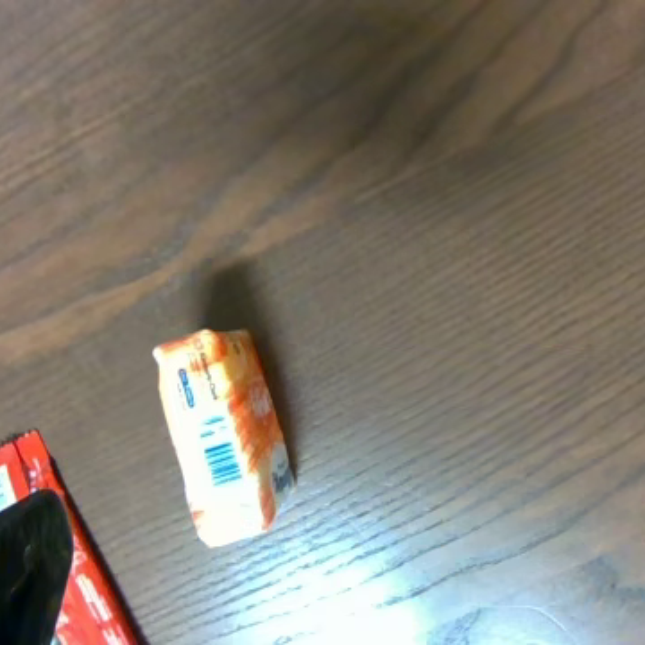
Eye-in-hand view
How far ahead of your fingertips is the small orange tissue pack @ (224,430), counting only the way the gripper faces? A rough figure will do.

Approx. 10 centimeters.

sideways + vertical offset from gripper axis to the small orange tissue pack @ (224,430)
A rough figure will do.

Left by 4 centimeters / down by 5 centimeters.

